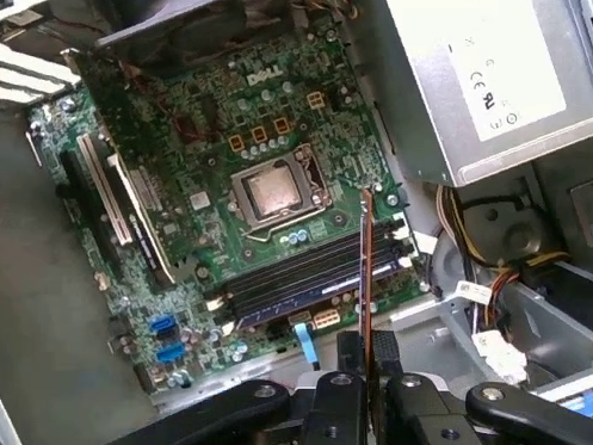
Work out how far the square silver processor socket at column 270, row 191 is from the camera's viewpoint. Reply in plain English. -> The range from the camera to the square silver processor socket at column 270, row 191 is 0.358 metres.
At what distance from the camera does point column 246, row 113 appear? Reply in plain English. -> In camera coordinates, point column 246, row 113 has a depth of 0.357 metres.
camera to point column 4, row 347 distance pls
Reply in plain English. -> Point column 4, row 347 sits 0.277 metres from the camera.
